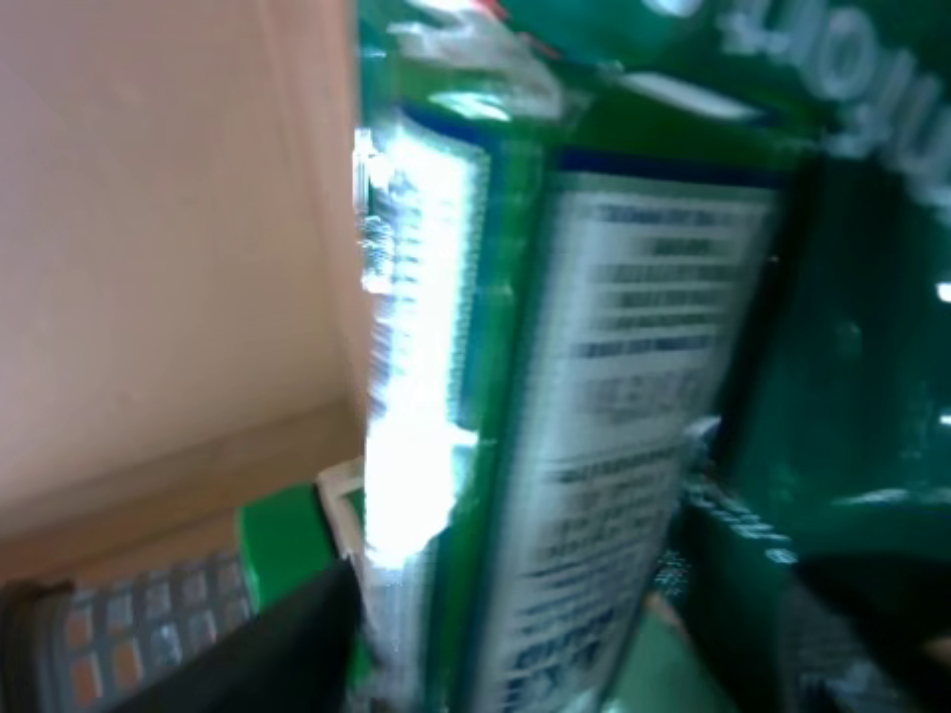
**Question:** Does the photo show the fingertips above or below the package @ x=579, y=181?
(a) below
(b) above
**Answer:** a

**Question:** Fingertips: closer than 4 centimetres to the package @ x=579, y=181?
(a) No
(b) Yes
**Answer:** a

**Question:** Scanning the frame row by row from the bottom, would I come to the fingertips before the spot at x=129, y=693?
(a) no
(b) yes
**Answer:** a

